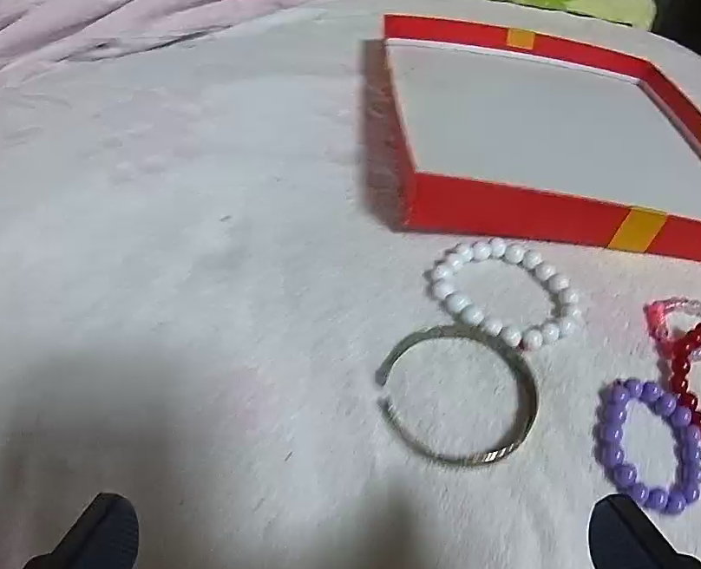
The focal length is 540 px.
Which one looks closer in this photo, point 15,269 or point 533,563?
point 533,563

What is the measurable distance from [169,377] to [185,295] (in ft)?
0.148

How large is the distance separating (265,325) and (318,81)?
24.1cm

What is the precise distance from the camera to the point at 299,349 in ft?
0.712

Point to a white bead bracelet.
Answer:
(503, 291)

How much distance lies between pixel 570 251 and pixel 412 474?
0.155 meters

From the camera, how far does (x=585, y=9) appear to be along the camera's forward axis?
63.8cm

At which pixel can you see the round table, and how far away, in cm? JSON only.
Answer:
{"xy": [99, 289], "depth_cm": 23.5}

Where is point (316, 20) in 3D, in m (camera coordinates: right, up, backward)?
(-0.036, 0.280, -0.513)

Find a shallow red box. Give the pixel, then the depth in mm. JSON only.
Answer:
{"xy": [538, 213], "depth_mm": 259}

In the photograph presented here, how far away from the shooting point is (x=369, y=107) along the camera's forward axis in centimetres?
36.2

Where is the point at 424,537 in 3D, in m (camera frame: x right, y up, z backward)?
(0.025, -0.085, -0.165)

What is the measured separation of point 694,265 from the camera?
270 millimetres

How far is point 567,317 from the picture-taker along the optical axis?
231 mm

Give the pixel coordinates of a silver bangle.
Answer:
(455,397)

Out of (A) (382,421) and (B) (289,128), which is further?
(B) (289,128)

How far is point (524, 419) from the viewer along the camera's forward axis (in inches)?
7.81

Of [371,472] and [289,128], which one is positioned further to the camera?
[289,128]

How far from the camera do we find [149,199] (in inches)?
11.12

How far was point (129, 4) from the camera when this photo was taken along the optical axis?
48.5 centimetres

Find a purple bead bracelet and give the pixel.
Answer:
(648, 432)

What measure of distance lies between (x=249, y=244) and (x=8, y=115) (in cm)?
30.0
